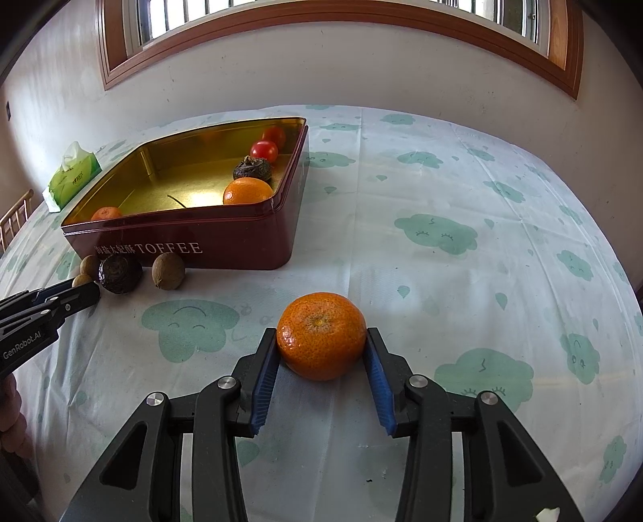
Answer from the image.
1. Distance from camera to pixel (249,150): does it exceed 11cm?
Yes.
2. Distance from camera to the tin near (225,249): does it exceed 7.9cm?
Yes.
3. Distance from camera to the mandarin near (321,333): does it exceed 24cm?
No.
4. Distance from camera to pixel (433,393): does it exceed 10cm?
No.
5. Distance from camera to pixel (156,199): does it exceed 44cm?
No.
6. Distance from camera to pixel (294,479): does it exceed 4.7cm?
Yes.
